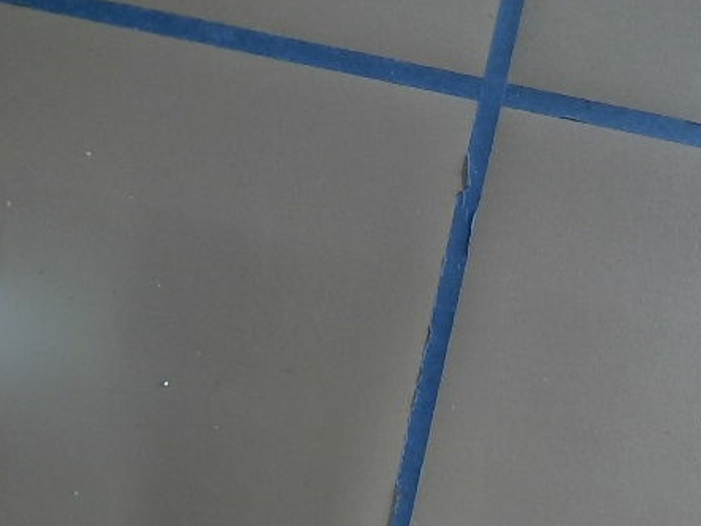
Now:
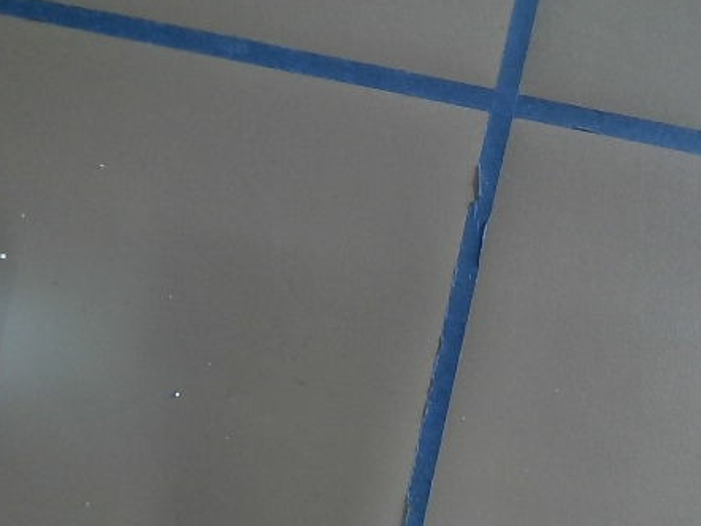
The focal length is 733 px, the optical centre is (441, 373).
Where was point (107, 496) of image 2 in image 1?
[95, 485]
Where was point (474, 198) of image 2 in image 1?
[463, 187]
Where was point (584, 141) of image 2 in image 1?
[572, 131]
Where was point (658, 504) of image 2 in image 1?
[645, 491]
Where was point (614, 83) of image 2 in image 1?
[602, 72]
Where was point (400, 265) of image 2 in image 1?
[389, 254]
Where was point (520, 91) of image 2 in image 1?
[509, 80]
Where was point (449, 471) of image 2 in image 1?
[438, 459]
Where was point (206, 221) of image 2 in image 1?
[194, 209]
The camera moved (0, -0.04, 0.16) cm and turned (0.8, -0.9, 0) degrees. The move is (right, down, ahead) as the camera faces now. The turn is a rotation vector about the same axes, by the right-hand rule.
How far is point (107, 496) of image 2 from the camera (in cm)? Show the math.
Match in image 1: (95, 485)
Lens distortion: small
With the camera's turn undone = (95, 485) rotated by (-0.8, 0.9, 0) degrees = (108, 495)
Shift in x = 108 - 107 = 1 px, too small to triangulate
Depth by eye ~ 33.5 cm
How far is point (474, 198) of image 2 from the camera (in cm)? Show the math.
Match in image 1: (463, 187)
Lens distortion: small
With the camera's turn undone = (463, 187) rotated by (-0.8, 0.9, 0) degrees = (474, 198)
Shift in x = 474 - 474 = 0 px, too small to triangulate
Depth by eye ~ 32.5 cm
